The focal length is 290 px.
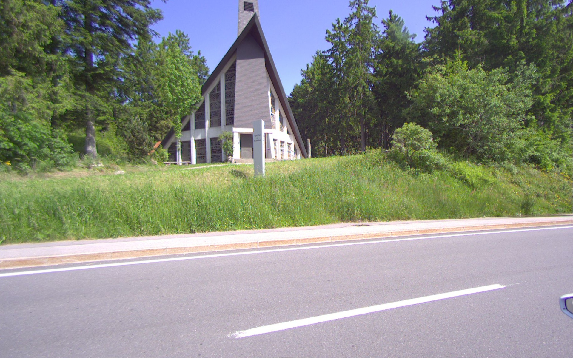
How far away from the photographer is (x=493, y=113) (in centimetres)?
1799

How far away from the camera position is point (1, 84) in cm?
1209

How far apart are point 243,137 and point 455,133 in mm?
18079

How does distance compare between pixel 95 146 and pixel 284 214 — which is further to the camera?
pixel 95 146

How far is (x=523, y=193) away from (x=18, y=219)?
65.6 ft

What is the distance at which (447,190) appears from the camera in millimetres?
14177

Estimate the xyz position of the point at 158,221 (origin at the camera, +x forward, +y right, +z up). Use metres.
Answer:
(8.49, -3.75, -1.12)

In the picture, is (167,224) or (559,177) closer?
(167,224)

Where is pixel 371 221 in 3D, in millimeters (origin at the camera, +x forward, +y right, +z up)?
(10678, 2990, -1413)

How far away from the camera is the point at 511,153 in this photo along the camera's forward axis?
793 inches

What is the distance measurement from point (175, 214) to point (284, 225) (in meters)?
3.39

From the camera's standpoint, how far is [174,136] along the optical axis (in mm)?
32253

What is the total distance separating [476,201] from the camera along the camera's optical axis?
13538 mm

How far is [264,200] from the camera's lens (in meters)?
10.4

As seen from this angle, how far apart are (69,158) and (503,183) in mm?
23550

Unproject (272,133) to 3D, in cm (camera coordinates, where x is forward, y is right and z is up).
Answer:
(3244, -176, 502)

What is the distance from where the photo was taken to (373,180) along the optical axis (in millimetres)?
13291

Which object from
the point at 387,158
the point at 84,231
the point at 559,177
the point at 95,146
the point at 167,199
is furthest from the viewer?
the point at 95,146

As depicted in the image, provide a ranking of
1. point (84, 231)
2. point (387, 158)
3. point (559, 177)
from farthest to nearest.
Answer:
point (559, 177) → point (387, 158) → point (84, 231)

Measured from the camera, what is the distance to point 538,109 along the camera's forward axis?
21622 millimetres

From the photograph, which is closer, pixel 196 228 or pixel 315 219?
pixel 196 228

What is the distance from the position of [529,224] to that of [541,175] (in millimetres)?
10527

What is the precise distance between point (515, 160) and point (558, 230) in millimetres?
12165
